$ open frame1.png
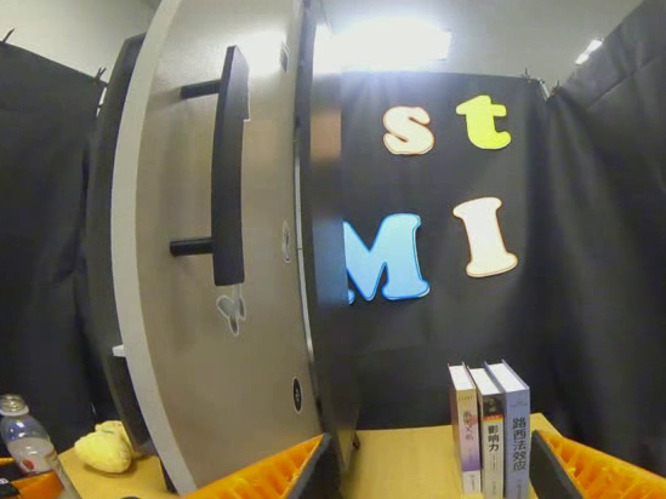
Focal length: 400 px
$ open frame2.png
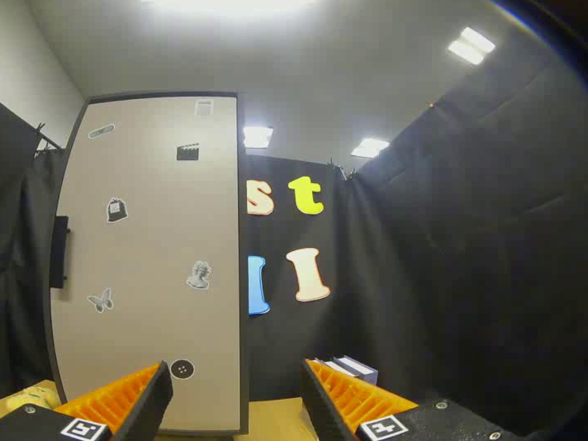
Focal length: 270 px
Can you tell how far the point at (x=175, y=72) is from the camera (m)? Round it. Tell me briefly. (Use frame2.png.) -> Maybe 1.97 m.
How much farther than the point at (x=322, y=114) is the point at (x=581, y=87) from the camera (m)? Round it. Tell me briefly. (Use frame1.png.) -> by 0.40 m
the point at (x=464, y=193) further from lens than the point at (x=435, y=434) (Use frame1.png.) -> Yes
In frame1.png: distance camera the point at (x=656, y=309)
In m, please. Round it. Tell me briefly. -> Roughly 0.67 m.
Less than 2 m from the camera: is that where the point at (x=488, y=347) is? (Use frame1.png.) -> Yes
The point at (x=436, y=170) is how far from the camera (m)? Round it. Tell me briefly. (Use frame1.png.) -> It's about 1.23 m away.
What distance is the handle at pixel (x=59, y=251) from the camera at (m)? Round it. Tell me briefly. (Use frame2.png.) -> Approximately 0.32 m.
